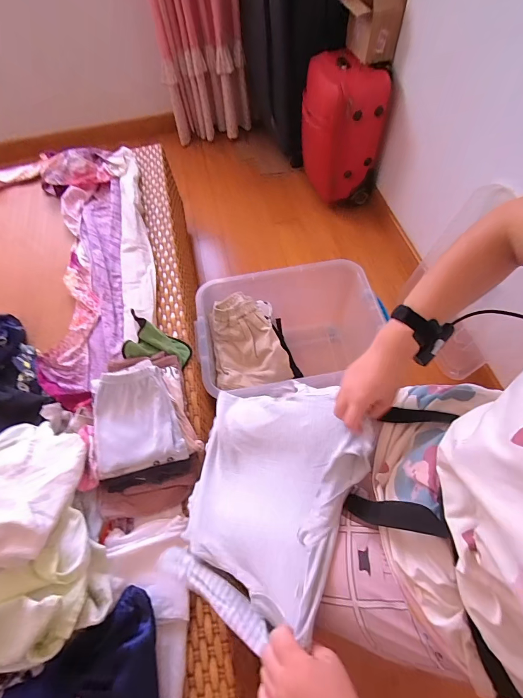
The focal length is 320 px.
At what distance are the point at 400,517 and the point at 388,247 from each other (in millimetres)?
1455

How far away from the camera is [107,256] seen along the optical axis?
1.012 meters

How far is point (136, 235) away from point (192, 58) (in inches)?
55.47

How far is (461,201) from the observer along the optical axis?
40.29 inches

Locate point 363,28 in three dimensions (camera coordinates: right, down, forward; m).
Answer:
(0.363, -1.136, 1.148)

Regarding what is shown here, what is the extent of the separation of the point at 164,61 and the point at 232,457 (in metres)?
2.148

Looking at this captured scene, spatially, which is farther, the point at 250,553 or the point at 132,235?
the point at 132,235

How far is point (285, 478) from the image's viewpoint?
519mm

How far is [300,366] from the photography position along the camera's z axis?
1332 mm

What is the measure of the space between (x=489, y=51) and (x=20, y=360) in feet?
3.792

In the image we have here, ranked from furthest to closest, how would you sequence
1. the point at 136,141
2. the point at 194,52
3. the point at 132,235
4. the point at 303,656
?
1. the point at 136,141
2. the point at 194,52
3. the point at 132,235
4. the point at 303,656

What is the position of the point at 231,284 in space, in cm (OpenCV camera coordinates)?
(-9.5, -20.7, 103.6)

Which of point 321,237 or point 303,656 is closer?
point 303,656

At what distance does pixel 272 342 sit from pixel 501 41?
711 millimetres

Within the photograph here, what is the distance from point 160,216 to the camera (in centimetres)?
113.3

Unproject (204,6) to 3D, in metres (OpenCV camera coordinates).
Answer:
(-0.274, -1.660, 1.584)

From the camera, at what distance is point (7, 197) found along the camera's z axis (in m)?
1.208

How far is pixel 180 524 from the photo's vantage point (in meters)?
0.616

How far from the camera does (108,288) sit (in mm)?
937

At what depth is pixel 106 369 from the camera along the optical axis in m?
0.811

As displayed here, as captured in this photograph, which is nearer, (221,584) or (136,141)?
(221,584)

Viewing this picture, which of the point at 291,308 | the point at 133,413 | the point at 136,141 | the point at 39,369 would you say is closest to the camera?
the point at 133,413

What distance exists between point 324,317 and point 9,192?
1271 mm
